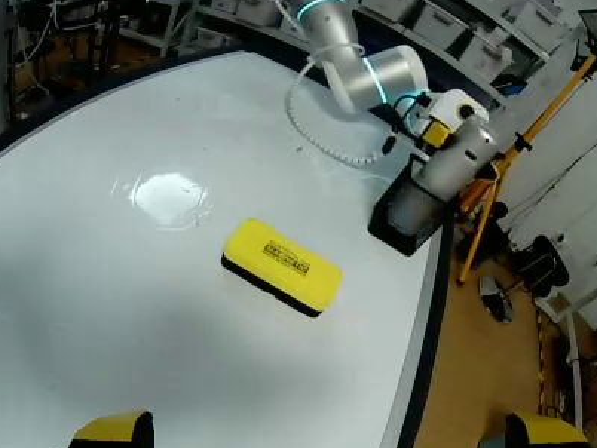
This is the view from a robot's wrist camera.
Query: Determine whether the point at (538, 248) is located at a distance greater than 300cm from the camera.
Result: no
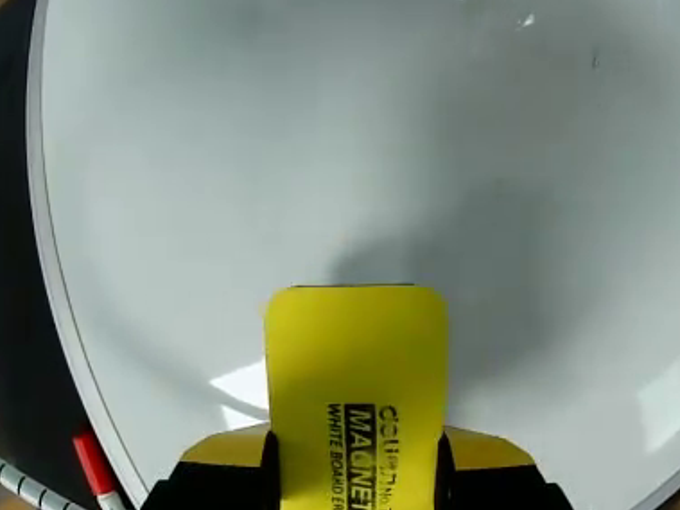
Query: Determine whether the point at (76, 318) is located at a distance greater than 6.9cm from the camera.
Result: yes
